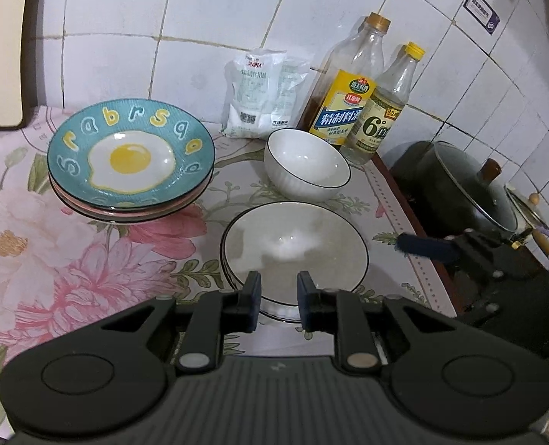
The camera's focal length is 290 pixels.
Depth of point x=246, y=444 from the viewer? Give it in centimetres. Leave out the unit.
3.8
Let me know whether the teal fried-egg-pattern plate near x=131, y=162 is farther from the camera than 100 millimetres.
yes
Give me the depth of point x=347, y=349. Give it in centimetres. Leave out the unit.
6.4
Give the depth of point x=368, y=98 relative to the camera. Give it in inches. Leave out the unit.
16.0
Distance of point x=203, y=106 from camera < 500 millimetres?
yes
